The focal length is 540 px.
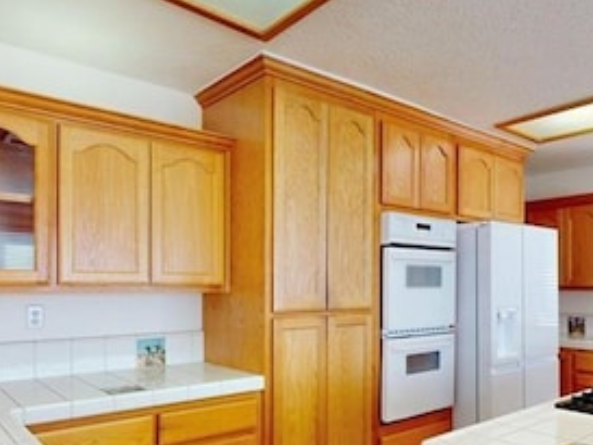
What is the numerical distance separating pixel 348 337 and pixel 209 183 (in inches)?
41.1

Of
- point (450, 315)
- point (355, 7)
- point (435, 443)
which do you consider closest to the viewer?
point (435, 443)

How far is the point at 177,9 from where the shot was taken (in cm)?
219

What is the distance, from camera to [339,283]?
109 inches

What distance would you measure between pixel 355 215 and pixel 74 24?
1508 millimetres

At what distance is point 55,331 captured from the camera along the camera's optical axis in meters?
2.50

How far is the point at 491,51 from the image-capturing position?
8.11 ft

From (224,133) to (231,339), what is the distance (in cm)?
105

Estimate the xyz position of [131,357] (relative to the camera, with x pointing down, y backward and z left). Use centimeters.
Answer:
(67, -266, 80)

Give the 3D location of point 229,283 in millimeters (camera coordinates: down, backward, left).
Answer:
(312, -2692, 326)

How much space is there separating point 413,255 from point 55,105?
190 centimetres

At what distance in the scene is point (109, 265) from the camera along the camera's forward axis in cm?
235

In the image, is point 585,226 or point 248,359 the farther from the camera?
point 585,226

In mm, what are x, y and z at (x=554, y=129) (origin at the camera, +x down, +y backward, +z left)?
(-606, -3622, -1729)

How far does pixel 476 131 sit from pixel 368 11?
168 centimetres

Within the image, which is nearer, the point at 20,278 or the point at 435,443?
the point at 435,443

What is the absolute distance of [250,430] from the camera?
7.75 ft

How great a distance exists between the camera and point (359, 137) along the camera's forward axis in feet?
9.63

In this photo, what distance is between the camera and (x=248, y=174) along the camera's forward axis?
8.74ft

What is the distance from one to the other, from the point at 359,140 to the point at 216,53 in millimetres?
850

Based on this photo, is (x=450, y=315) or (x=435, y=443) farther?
(x=450, y=315)

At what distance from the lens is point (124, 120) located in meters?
2.43

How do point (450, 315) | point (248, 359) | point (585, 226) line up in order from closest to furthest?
1. point (248, 359)
2. point (450, 315)
3. point (585, 226)
